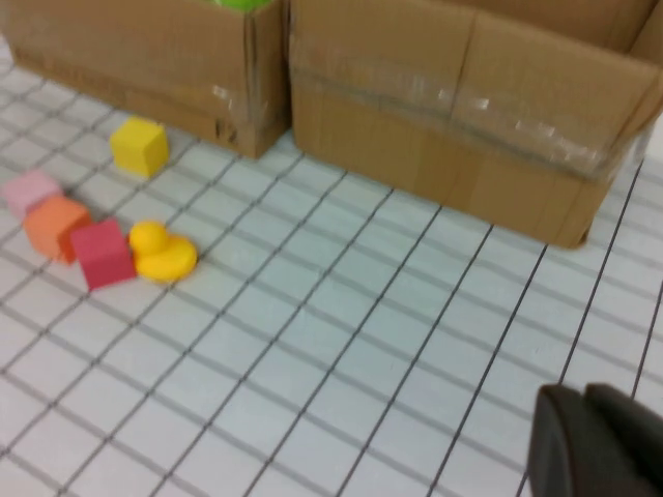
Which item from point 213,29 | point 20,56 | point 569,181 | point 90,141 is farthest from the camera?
point 20,56

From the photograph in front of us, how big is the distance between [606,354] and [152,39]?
1.468 ft

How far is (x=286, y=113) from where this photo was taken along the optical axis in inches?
23.57

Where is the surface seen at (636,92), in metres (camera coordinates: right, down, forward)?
(0.191, -0.106, 0.394)

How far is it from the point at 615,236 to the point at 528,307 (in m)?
0.124

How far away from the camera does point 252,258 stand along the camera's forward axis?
50.4cm

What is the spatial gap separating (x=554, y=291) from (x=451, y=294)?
0.083 m

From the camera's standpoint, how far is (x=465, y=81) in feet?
1.449

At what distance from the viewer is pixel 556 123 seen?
1.420ft

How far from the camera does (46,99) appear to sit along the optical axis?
0.623 m

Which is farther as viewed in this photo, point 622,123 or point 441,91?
point 441,91

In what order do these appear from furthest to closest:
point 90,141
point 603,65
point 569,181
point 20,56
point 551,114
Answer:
point 20,56, point 90,141, point 569,181, point 551,114, point 603,65

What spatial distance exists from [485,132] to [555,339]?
0.162 metres

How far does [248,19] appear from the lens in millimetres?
485

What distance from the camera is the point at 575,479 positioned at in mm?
86

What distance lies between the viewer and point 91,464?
15.18 inches

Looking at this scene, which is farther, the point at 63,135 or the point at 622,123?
the point at 63,135

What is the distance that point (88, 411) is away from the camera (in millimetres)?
408

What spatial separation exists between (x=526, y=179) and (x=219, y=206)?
25.4 centimetres

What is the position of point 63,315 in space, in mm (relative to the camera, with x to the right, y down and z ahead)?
(-192, 38, 458)

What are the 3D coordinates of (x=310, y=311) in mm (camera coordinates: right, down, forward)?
(-14, 36, 471)

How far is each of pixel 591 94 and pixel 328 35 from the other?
188mm

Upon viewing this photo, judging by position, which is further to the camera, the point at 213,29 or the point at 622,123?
the point at 213,29
